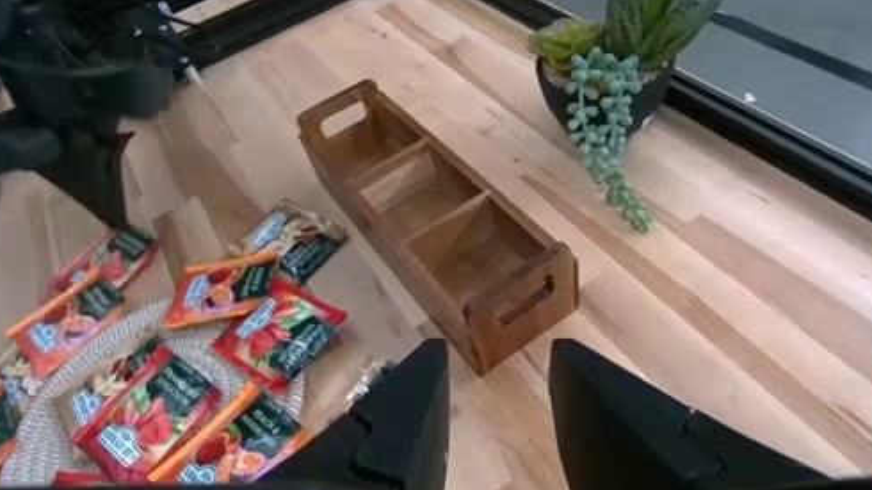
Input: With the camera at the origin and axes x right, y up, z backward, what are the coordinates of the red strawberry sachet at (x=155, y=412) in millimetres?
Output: [-183, -93, -352]
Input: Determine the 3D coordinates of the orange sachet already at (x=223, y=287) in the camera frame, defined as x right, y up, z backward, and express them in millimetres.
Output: [-165, -19, -412]
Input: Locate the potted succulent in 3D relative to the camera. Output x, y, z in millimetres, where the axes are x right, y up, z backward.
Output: [104, 135, -389]
